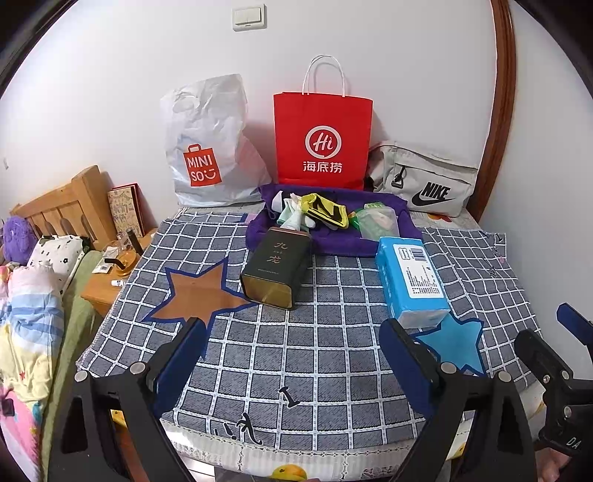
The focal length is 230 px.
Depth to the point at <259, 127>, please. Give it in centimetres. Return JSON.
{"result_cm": 56.8}
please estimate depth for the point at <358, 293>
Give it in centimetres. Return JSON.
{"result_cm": 36.6}
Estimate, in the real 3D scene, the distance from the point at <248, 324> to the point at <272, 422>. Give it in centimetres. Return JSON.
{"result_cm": 14.9}
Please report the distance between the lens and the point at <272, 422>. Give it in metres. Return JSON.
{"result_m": 0.221}
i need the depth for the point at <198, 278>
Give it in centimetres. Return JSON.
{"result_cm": 38.5}
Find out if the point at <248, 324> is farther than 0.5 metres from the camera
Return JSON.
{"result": false}
